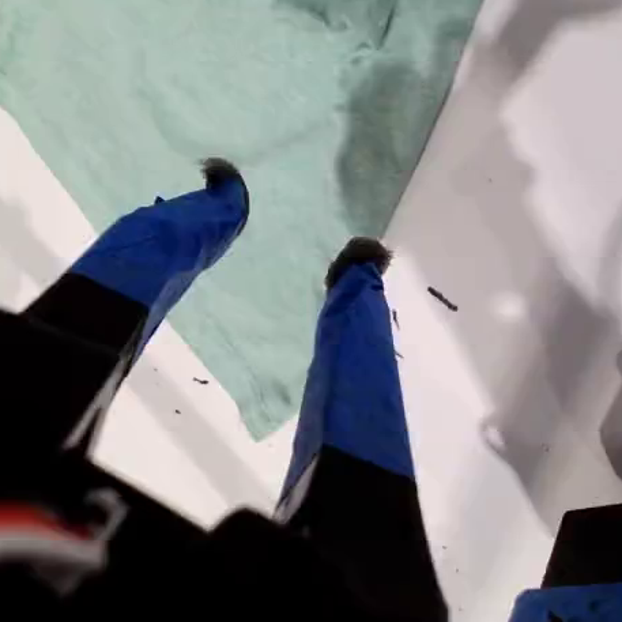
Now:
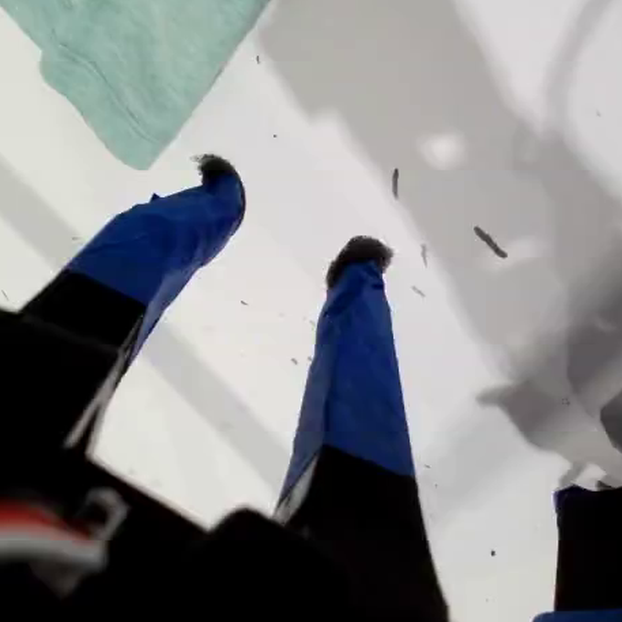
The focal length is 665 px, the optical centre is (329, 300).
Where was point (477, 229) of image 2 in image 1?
[430, 288]
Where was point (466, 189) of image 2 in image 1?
[418, 256]
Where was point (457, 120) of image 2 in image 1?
[403, 202]
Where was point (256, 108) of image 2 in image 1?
[266, 216]
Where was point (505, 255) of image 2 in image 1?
[456, 308]
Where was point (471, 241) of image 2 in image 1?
[429, 300]
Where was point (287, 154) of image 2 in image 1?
[289, 249]
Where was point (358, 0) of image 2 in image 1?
[326, 128]
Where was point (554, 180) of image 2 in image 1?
[479, 238]
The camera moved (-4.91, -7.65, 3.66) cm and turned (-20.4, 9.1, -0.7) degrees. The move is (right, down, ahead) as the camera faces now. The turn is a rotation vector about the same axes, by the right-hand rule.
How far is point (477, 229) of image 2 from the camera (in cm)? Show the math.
In image 1: (430, 288)
Lens distortion: small
Without the rotation = (430, 288) rotated by (20.4, -9.1, 0.7) degrees = (328, 41)
Disparity in y = 41 - 229 = -188 px
Pixels from centre = 41 - 300 = -259 px
Depth = (focal length * move down - pixels from centre * move ahead) / disparity = (665 * (-7.65) - (-259) * 3.66) / (-188) = (-5087.25 - (-947.94)) / (-188) = -4139.31 / (-188) = 22.0 cm
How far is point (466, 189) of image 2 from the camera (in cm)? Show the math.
In image 1: (418, 256)
Lens distortion: small
Without the rotation = (418, 256) rotated by (20.4, -9.1, 0.7) degrees = (316, 3)
Disparity in y = 3 - 189 = -186 px
Pixels from centre = 3 - 300 = -297 px
Depth = (focal length * move down - pixels from centre * move ahead) / disparity = (665 * (-7.65) - (-297) * 3.66) / (-186) = (-5087.25 - (-1087.02)) / (-186) = -4000.23 / (-186) = 21.5 cm
